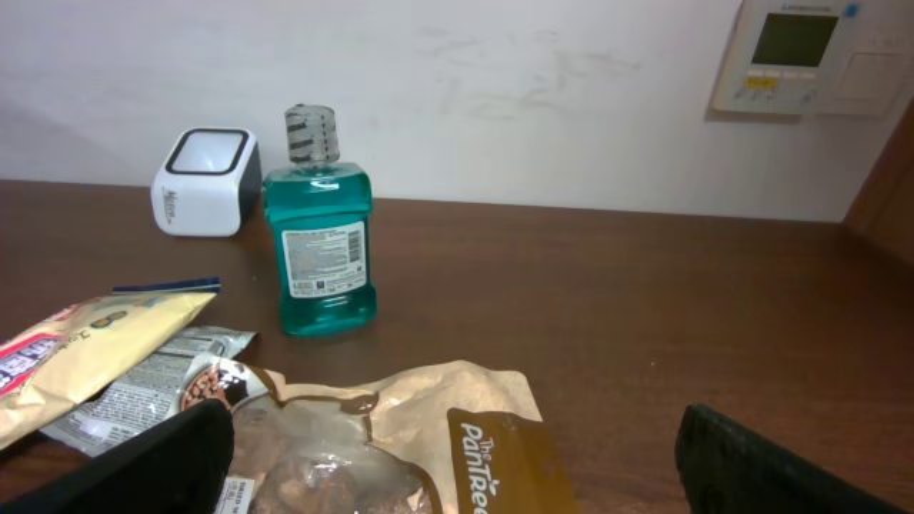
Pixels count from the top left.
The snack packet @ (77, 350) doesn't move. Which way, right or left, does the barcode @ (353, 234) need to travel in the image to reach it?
Left

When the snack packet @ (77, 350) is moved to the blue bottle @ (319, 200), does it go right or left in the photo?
Right

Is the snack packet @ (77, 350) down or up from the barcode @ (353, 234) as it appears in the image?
Down

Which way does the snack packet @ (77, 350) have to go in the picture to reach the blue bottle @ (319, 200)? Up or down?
Up

